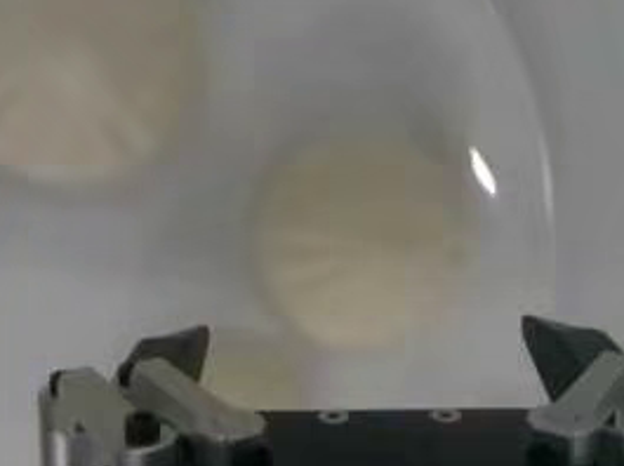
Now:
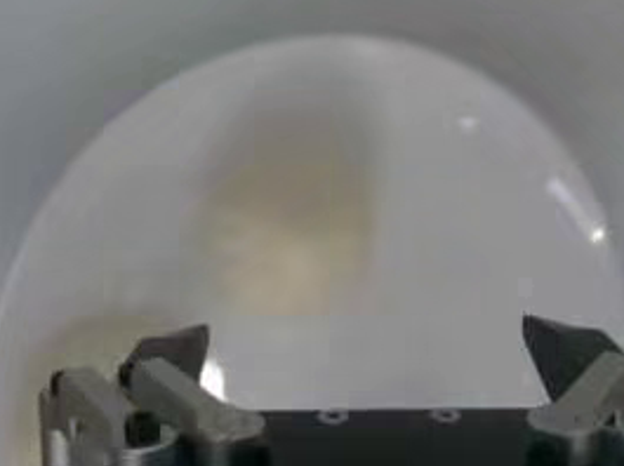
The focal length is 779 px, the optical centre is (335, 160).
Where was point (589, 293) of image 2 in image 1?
[506, 168]
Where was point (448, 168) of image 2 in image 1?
out of view
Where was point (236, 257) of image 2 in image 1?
out of view
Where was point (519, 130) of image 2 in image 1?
out of view
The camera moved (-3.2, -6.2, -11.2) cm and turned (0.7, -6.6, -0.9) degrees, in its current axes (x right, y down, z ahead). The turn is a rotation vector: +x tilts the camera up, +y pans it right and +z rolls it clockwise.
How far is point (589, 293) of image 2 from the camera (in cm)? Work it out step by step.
In image 1: (506, 168)
Lens distortion: small
With the camera's turn undone = (506, 168) rotated by (-0.7, 6.6, 0.9) degrees = (603, 181)
Shift in y = 181 - 293 = -112 px
Pixels from centre = 181 - 160 = 21 px
Depth = (focal length * move down - pixels from centre * move ahead) / shift = (779 * (-6.2) - 21 * (-11.2)) / (-112) = (-4829.8 - (-235.2)) / (-112) = -4594.6 / (-112) = 41.0 cm
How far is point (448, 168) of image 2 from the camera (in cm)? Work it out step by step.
In image 1: out of view, so can't triangulate
Depth ~ 39.2 cm
